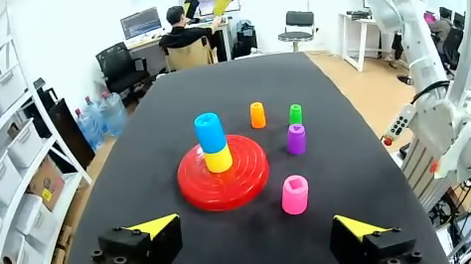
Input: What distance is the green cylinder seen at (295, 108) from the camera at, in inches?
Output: Approximately 17.3 in
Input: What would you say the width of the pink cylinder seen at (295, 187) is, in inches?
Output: Approximately 1.4 in
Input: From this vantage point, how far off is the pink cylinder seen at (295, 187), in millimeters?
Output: Approximately 301 mm
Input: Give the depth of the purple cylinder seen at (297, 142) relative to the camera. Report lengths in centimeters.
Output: Approximately 39.3 cm
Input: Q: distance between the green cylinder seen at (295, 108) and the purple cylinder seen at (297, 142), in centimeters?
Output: Approximately 8.6 cm
